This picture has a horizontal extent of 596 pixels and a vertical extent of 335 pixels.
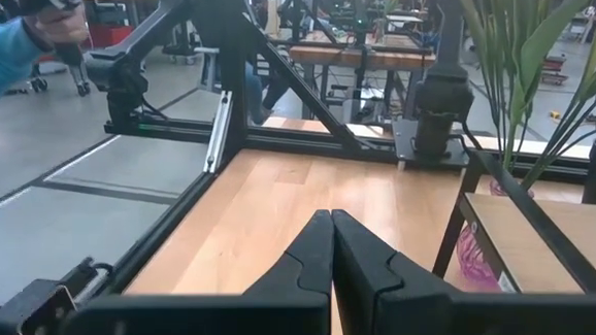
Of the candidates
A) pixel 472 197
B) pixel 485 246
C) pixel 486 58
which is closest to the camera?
pixel 485 246

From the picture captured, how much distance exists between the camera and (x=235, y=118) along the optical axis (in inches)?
23.71

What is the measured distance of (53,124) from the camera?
9.154 feet

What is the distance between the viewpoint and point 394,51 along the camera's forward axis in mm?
1781

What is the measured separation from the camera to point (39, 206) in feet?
5.769

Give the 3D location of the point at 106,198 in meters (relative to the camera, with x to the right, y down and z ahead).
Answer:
(-1.046, 0.170, 1.835)

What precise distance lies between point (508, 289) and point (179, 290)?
0.940 feet

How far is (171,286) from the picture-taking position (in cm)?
33.7

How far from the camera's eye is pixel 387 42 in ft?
6.363

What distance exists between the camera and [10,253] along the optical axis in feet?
4.772

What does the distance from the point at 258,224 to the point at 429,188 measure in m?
0.275

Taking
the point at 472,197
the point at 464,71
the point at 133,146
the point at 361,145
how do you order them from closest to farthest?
the point at 472,197
the point at 464,71
the point at 361,145
the point at 133,146

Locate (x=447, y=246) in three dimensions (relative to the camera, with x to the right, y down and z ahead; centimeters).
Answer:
(11.6, 6.2, 25.9)

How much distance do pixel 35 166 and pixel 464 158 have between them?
8.256 ft

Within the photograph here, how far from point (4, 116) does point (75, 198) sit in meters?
1.811

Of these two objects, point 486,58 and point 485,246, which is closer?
point 485,246

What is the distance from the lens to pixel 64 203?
1.790 m

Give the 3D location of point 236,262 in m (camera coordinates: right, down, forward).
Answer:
(-0.068, 0.105, 0.370)

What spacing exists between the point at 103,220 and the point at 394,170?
1.593 metres

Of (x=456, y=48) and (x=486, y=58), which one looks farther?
(x=456, y=48)

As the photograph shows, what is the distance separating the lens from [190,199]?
0.471m

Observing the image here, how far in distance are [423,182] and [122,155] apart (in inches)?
90.10

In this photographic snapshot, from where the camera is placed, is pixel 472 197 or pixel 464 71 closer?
pixel 472 197
